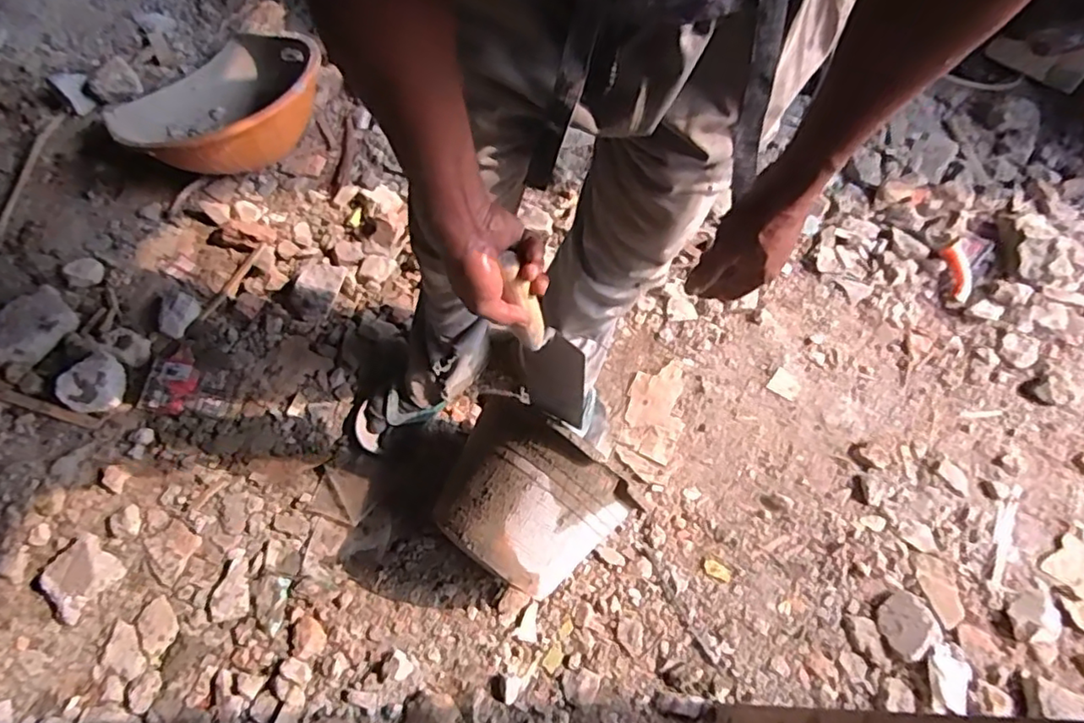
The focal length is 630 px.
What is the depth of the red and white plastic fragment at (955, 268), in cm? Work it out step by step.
Opposite edges: (951, 243), (965, 302)
Real span ≈ 11.8 cm
Span in the image = √((965 − 951)² + (302 − 243)²) = 61 px
Distance from the camera = focal length × real span / span in the image = 630 × 11.8 / 61 = 121.9 cm
